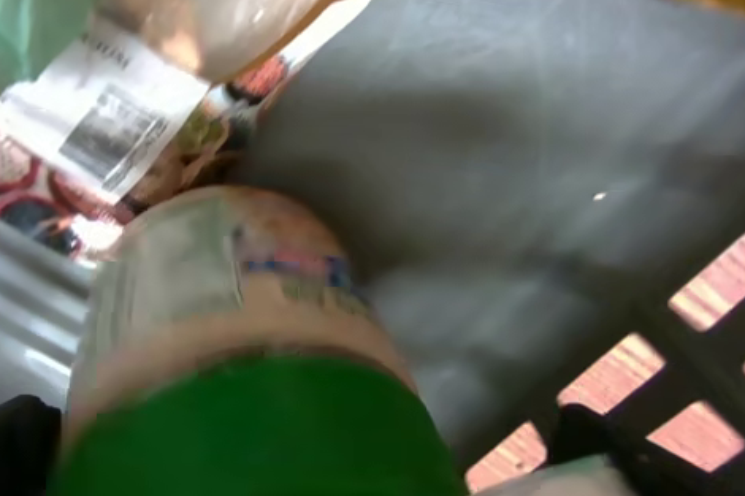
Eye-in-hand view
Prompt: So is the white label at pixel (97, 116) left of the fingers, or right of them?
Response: Left.

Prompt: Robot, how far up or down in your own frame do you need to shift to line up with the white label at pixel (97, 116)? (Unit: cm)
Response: Up 4.9 centimeters.

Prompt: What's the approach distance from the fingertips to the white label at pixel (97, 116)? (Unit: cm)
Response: 3.6 centimeters.

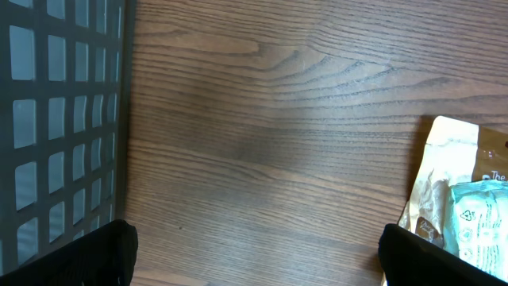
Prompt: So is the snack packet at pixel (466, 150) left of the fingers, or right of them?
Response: Right.

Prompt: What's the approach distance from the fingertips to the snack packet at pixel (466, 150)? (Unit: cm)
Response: 14.3 centimeters.

